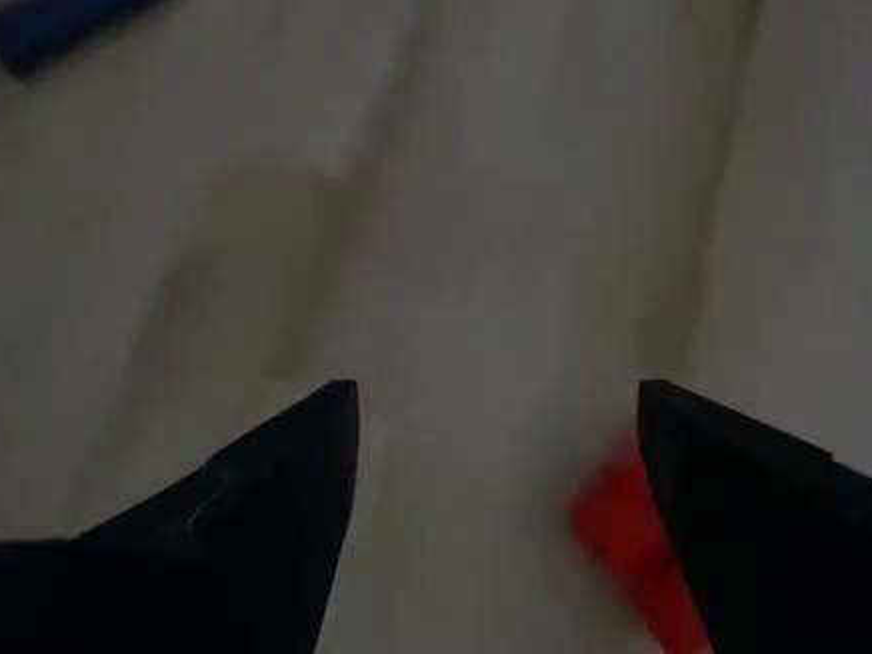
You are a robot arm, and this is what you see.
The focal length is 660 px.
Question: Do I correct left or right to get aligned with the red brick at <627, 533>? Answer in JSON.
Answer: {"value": "right"}

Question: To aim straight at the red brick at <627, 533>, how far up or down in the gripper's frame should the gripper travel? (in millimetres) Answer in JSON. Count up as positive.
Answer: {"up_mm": -77}

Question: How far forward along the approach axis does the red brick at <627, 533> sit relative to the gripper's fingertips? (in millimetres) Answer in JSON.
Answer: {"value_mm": 59}

